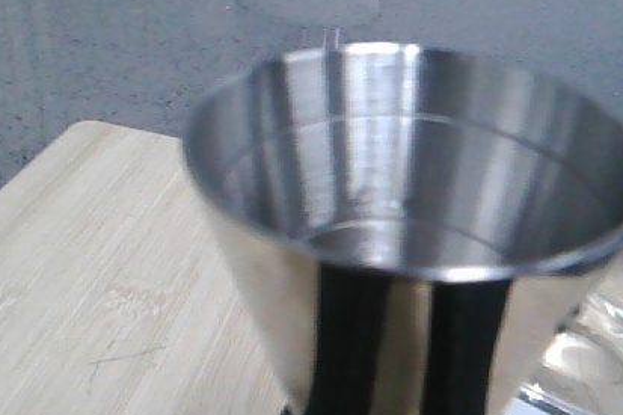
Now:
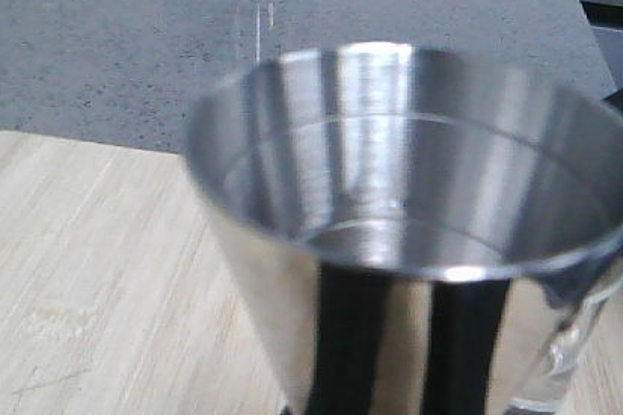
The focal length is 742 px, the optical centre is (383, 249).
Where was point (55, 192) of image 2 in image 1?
[137, 180]
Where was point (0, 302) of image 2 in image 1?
[82, 277]
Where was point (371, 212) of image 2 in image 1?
moved
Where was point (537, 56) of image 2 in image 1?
[608, 86]
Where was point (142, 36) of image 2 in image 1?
[221, 45]
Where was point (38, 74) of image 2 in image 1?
[122, 73]
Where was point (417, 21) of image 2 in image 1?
[487, 46]
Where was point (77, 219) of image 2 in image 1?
[157, 206]
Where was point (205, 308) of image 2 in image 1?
hidden
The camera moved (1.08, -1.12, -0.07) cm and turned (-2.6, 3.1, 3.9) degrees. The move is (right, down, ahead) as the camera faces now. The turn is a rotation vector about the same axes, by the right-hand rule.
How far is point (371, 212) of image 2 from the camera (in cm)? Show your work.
Same point in image 1: it moved, so can't triangulate
Depth by eye ≈ 11.6 cm
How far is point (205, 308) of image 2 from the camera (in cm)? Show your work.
Same point in image 1: hidden, so can't triangulate
Depth by eye ≈ 23.9 cm
